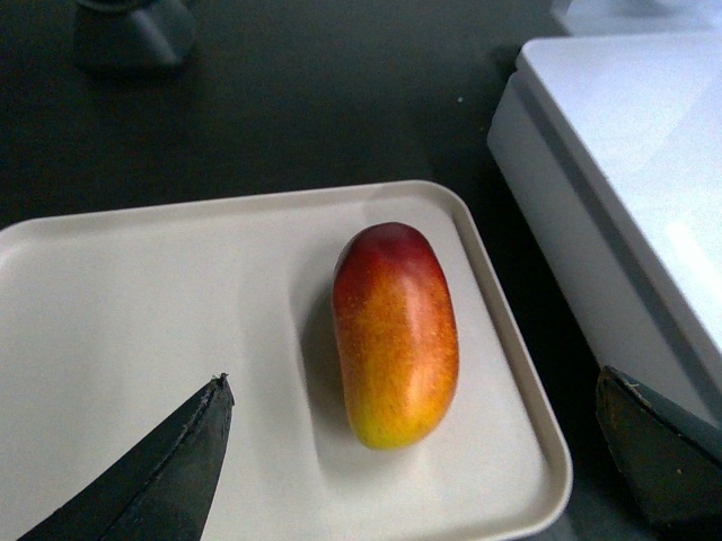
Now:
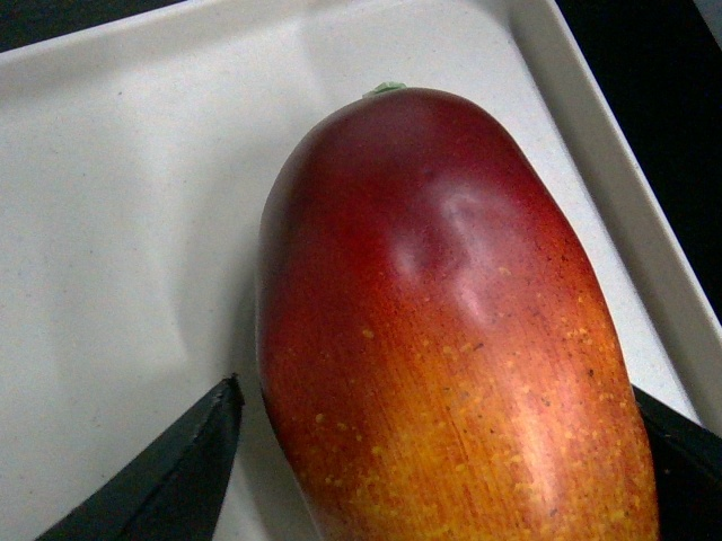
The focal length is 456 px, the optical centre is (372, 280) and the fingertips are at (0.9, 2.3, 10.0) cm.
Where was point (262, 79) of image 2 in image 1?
[343, 220]
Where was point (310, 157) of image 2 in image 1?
[359, 236]
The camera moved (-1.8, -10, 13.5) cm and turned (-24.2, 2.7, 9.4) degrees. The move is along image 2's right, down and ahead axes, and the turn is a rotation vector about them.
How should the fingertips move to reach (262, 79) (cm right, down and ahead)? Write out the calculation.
Same point in image 1: (343, 220)
Lens distortion: small
Corrected for the turn = (343, 220) rotated by (24.2, -2.7, -9.4) degrees = (286, 8)
Shift in y = 8 - 79 = -71 px
Pixels from centre = 8 - 280 = -272 px
Depth = (focal length * move down - pixels from centre * move ahead) / shift = (456 * (-10) - (-272) * 13.5) / (-71) = (-4560 - (-3672)) / (-71) = -888 / (-71) = 12.5 cm
Right of the camera = (x - centre x) * depth / focal length = (262 - 372) * 12.5 / 456 = -3.0 cm
Down from the camera = (y - centre y) * depth / focal length = (79 - 280) * 12.5 / 456 = -5.5 cm
Offset = (right, down, depth) - fingertips = (-3.0, -5.5, 12.5) - (0.9, 2.3, 10.0) = (-3.9, -7.8, 2.5) cm
Between the fingers? no
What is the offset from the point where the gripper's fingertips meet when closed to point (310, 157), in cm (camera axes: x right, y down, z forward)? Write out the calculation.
Same point in image 1: (359, 236)
Lens distortion: small
Corrected for the turn = (359, 236) rotated by (24.2, -2.7, -9.4) degrees = (308, 26)
Shift in y = 26 - 157 = -131 px
Pixels from centre = 26 - 280 = -254 px
Depth = (focal length * move down - pixels from centre * move ahead) / shift = (456 * (-10) - (-254) * 13.5) / (-131) = (-4560 - (-3429)) / (-131) = -1131 / (-131) = 8.6 cm
Right of the camera = (x - centre x) * depth / focal length = (310 - 372) * 8.6 / 456 = -1.2 cm
Down from the camera = (y - centre y) * depth / focal length = (157 - 280) * 8.6 / 456 = -2.3 cm
Offset = (right, down, depth) - fingertips = (-1.2, -2.3, 8.6) - (0.9, 2.3, 10.0) = (-2.1, -4.6, -1.4) cm
Between the fingers? no
